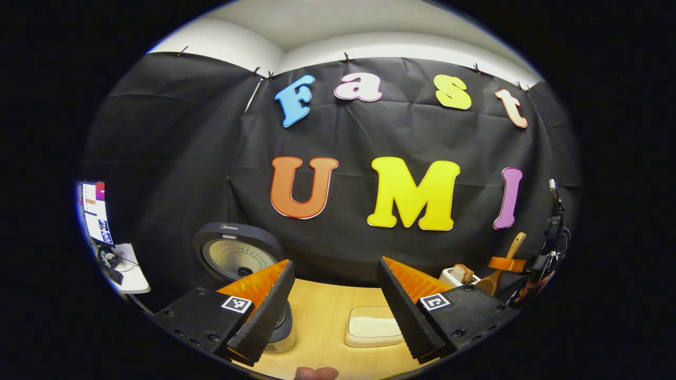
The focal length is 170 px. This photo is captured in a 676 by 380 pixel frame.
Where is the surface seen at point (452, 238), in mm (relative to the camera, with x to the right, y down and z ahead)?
(422, 194, 486)

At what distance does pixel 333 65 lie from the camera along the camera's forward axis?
690 mm

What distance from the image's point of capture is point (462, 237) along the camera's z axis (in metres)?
0.46

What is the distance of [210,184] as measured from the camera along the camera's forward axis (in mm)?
694

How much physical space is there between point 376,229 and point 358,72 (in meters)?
0.84

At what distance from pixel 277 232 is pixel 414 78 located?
1.03m

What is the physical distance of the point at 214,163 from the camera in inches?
27.66

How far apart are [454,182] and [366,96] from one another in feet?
1.77

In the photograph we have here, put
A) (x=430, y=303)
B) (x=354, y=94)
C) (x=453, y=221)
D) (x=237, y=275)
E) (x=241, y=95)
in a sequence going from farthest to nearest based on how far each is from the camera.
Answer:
1. (x=241, y=95)
2. (x=354, y=94)
3. (x=453, y=221)
4. (x=237, y=275)
5. (x=430, y=303)

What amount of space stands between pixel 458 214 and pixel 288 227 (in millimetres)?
689

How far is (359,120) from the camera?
24.54 inches

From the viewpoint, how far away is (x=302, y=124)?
0.74m

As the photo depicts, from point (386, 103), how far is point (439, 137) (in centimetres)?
26.7

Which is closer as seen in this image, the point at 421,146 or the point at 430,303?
the point at 430,303

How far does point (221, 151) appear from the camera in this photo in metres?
0.73

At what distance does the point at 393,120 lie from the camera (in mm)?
578

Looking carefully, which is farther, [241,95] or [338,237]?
[241,95]

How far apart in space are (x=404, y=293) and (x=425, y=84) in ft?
2.77

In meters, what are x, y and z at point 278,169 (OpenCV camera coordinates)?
(-0.276, -0.120, 0.747)

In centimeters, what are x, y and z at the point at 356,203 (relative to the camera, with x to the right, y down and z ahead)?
(7.4, 5.3, 62.6)

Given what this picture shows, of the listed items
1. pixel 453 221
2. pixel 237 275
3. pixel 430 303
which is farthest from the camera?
pixel 453 221

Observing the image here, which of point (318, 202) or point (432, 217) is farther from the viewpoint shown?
point (318, 202)

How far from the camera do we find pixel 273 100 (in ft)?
2.65
